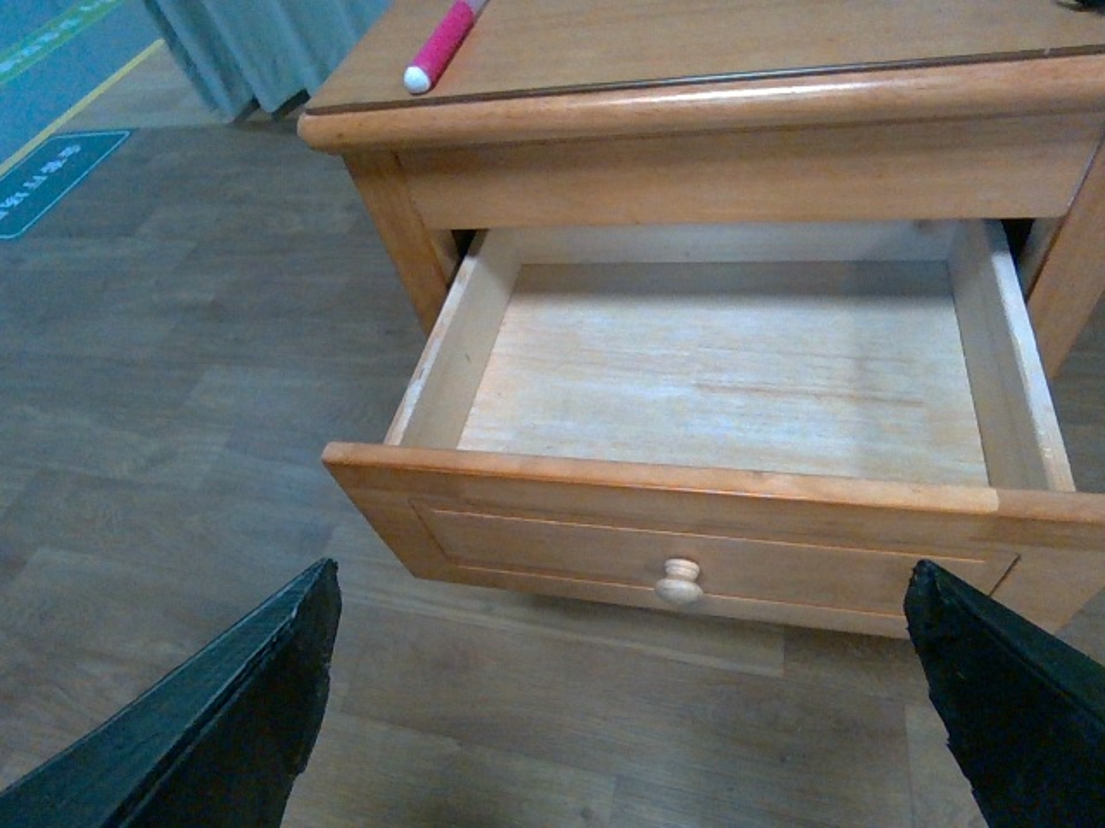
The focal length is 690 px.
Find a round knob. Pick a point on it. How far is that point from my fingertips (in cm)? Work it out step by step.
Where the fingertips would meet: at (607, 576), depth ≈ 10.0 cm
Round knob: at (679, 585), depth ≈ 34.8 cm
Forward = object depth − fingertip depth = 34.8 − 10.0 = 24.8 cm
Right of the fingertips ≈ 5.6 cm
Down from the fingertips ≈ 6.0 cm
Straight-line distance = √(forward² + right² + down²) = √(24.8² + 5.6² + 6.0²) = 26.1 cm
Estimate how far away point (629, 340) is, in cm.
51.2
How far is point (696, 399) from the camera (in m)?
0.468
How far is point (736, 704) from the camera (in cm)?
62.1
